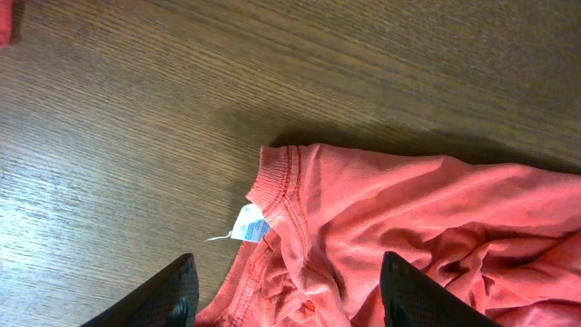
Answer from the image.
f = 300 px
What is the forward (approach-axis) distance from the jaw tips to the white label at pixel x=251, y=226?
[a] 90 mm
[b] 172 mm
a
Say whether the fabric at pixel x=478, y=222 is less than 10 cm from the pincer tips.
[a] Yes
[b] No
b
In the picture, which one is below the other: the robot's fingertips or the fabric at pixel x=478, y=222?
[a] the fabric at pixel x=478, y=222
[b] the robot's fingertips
b
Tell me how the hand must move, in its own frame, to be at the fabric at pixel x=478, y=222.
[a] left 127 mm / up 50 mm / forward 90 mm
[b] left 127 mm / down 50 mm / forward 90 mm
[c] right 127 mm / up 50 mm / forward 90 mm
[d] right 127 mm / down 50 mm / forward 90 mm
d
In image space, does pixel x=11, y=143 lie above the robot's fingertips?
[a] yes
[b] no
a
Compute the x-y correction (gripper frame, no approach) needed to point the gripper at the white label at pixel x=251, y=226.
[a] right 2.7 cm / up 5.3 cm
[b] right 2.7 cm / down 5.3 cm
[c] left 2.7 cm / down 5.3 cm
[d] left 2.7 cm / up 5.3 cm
c
